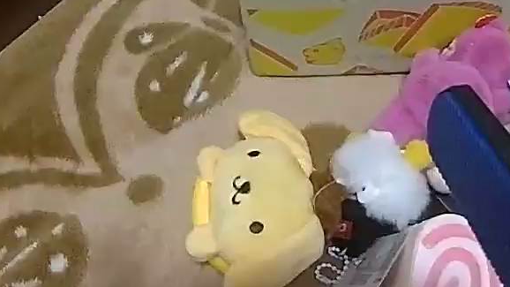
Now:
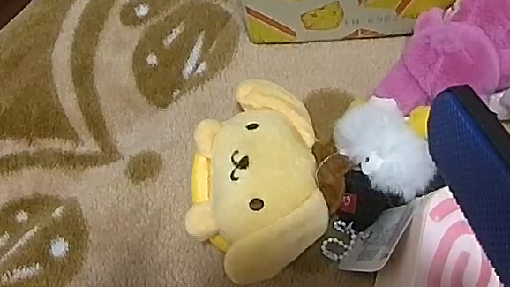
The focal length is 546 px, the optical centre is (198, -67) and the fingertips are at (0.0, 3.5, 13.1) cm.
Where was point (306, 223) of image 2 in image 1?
[303, 248]
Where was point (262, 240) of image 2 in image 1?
[260, 262]
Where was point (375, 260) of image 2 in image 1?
[368, 284]
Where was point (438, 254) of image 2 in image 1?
[429, 279]
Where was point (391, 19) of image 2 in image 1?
[389, 57]
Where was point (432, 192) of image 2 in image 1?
[425, 221]
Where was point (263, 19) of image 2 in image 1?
[266, 52]
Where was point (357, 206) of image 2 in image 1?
[353, 232]
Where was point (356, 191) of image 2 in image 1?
[351, 218]
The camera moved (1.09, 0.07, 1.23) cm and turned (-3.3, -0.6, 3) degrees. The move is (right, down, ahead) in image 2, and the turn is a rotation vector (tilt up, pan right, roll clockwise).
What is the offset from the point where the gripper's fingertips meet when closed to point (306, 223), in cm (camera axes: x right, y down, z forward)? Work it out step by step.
In image 1: (303, 248)
Lens distortion: too large to triangulate
Depth ≈ 22.3 cm
Right of the camera ≈ 5.0 cm
Down from the camera ≈ 13.4 cm
From the fingertips = (right, down, depth) − fingertips = (5.0, 13.4, 22.3) − (0.0, 3.5, 13.1) = (5.0, 9.9, 9.2) cm
Between the fingers? no
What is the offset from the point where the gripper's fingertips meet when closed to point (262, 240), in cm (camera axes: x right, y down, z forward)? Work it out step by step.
In image 1: (260, 262)
Lens distortion: too large to triangulate
Depth ≈ 21.7 cm
Right of the camera ≈ 2.9 cm
Down from the camera ≈ 13.8 cm
From the fingertips = (right, down, depth) − fingertips = (2.9, 13.8, 21.7) − (0.0, 3.5, 13.1) = (2.9, 10.3, 8.6) cm
Between the fingers? no
